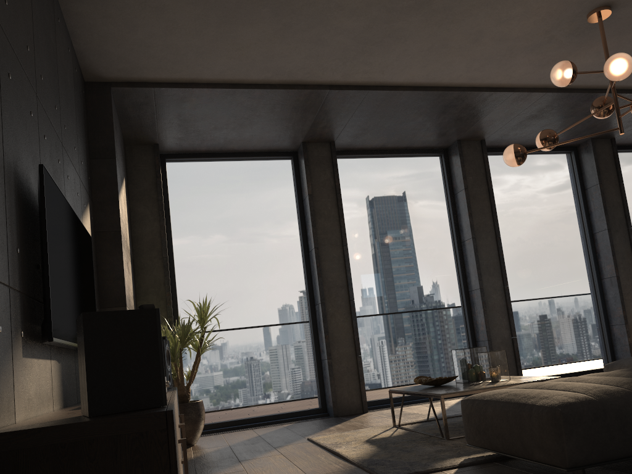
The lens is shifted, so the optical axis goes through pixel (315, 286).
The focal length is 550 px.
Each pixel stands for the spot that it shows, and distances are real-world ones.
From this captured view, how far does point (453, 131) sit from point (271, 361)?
332cm

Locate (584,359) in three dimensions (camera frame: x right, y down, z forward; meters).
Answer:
(3.36, 0.91, 6.84)

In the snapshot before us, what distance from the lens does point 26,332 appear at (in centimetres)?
208

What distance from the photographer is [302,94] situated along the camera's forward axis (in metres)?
4.94

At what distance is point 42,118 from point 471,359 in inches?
127

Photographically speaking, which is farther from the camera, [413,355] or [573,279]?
[573,279]

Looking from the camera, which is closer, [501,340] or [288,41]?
[288,41]

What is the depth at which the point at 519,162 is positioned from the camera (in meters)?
4.48

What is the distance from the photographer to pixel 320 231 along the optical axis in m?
5.97

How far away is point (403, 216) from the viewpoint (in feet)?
21.4

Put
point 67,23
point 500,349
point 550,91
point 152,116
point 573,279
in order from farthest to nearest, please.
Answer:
point 573,279 > point 500,349 > point 550,91 > point 152,116 > point 67,23

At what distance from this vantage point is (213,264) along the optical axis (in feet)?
19.4

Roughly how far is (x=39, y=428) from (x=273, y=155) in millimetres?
5059

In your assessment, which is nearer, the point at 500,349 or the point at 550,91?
the point at 550,91

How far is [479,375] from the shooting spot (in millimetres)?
4136

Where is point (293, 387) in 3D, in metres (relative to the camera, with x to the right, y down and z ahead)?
(-0.24, 1.09, 5.91)

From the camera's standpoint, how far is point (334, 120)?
18.3 feet

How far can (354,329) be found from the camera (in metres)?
5.86

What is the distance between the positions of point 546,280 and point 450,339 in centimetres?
155

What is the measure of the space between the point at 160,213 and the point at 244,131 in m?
1.20

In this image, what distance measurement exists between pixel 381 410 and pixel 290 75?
11.3 feet

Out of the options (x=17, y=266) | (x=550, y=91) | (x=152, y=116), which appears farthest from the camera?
(x=550, y=91)

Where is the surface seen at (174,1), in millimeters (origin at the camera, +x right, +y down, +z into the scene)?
(-926, -1874, 3579)
